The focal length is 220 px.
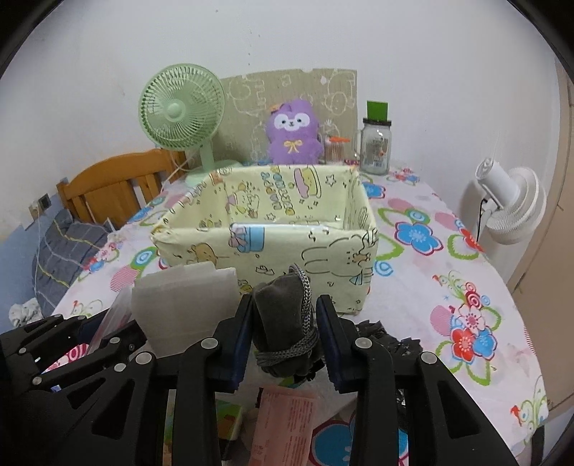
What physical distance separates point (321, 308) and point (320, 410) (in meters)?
0.086

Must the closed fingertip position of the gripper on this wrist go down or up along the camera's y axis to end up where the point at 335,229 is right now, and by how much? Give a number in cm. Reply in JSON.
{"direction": "up", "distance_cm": 4.7}

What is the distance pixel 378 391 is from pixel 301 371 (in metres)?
0.061

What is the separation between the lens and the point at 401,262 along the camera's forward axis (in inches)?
9.88

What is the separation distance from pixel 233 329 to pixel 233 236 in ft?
0.275

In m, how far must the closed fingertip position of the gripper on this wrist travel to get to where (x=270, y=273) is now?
0.050

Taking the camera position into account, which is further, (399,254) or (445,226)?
(445,226)

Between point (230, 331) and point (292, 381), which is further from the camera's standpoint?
point (292, 381)

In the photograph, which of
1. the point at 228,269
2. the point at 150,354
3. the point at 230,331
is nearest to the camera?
the point at 150,354

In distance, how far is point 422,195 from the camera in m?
0.396

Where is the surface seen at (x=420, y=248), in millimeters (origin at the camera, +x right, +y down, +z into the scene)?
(189, 4, 268)

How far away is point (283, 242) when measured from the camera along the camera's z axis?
154mm

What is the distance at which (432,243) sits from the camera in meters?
0.275

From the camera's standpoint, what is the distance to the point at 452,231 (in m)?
0.292

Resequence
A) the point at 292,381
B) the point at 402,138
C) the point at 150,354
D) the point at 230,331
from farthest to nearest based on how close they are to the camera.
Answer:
the point at 402,138
the point at 292,381
the point at 230,331
the point at 150,354

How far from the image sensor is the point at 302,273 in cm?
10.7

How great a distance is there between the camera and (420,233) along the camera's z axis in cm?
29.5

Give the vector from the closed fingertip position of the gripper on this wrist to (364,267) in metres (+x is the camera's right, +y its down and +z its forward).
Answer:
(0.059, -0.020, 0.031)

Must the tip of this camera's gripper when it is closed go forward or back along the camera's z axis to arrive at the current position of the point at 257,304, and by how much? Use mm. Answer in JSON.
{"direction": "back", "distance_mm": 27}

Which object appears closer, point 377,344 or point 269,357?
point 377,344

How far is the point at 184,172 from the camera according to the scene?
0.660 m

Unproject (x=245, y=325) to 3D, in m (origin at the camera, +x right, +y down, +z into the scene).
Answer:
(-0.018, 0.035, 0.093)

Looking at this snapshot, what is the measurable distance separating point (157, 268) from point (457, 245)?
0.454 m

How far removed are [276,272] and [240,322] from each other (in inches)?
3.29

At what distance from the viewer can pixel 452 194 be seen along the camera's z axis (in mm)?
613

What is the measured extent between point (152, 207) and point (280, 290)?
1.643ft

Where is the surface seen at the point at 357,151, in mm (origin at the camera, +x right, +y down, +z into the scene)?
(204, -265, 561)
